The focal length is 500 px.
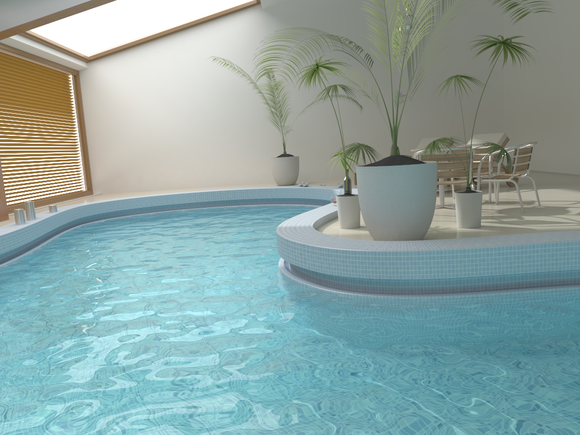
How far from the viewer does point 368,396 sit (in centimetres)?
217

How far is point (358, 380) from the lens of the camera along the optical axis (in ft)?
7.65

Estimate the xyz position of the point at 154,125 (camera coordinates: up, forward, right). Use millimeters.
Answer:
(2254, 12303, -3309)

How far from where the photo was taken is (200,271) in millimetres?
4719

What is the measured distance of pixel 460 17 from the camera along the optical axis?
39.1 ft

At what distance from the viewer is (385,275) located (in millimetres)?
3527

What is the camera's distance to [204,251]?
5.64 metres

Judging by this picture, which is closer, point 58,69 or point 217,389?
point 217,389

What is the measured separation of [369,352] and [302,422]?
73cm

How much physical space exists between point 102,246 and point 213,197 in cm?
390

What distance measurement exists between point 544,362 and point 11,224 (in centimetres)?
638

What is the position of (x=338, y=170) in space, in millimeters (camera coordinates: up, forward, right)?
(1156, 12427, 1212)

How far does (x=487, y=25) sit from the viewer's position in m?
11.9

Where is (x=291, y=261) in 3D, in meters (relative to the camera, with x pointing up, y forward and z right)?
(-0.37, 4.19, 0.01)

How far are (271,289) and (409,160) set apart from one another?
1.51 metres

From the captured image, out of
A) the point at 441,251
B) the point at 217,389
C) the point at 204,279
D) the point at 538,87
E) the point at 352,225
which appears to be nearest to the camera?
the point at 217,389

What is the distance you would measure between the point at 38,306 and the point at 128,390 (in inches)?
75.0

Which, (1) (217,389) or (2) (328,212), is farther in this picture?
(2) (328,212)

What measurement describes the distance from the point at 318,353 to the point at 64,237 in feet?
19.2

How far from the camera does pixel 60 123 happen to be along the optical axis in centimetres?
1154

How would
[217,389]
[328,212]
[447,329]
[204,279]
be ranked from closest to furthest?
1. [217,389]
2. [447,329]
3. [204,279]
4. [328,212]

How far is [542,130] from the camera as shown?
10.4m

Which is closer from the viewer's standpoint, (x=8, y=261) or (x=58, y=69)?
(x=8, y=261)
